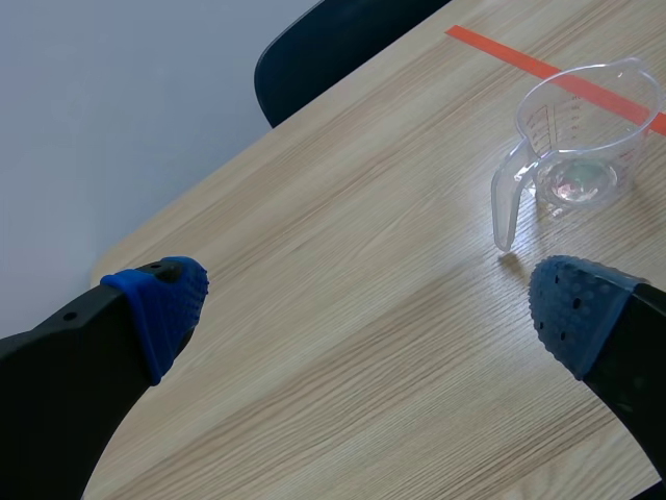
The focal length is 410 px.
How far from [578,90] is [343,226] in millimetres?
256

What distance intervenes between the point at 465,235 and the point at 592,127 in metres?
0.150

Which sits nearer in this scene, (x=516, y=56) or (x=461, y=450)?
(x=461, y=450)

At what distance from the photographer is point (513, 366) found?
0.316 m

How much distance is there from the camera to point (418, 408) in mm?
330

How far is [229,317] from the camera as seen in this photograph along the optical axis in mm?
474

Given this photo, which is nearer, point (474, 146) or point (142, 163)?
point (474, 146)

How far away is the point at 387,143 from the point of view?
1.677 ft

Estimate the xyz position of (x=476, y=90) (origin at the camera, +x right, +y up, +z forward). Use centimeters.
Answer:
(16.9, 20.4, 49.2)

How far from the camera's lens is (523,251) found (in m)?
0.359

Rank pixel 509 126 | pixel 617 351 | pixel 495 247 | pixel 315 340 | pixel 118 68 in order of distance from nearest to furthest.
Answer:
1. pixel 617 351
2. pixel 495 247
3. pixel 315 340
4. pixel 509 126
5. pixel 118 68

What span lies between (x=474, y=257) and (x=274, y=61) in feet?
1.519

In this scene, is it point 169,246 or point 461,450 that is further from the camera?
point 169,246

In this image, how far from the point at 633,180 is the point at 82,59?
30.42 inches

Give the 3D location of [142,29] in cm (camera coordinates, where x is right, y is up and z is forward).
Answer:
(-34.2, 40.2, 71.1)

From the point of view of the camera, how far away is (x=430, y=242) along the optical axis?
1.337 ft

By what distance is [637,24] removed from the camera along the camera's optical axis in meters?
0.435

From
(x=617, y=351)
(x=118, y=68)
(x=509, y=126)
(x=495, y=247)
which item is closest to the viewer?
(x=617, y=351)

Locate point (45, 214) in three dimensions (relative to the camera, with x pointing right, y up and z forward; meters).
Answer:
(-0.440, 0.067, 0.611)

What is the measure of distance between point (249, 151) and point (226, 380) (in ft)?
1.203

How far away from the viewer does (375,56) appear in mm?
628

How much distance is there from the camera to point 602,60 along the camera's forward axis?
431 mm

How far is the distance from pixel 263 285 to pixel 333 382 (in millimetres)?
154
